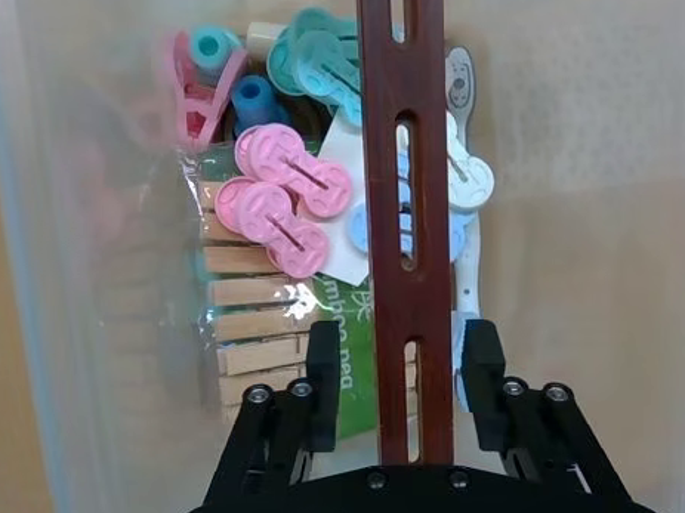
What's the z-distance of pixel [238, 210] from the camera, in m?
approx. 0.249 m

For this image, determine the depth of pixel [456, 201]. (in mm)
approx. 262 mm

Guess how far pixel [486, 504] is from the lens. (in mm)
approx. 113 mm

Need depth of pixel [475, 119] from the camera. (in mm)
approx. 313 mm

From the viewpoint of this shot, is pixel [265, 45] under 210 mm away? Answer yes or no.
no

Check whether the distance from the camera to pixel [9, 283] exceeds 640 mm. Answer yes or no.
no

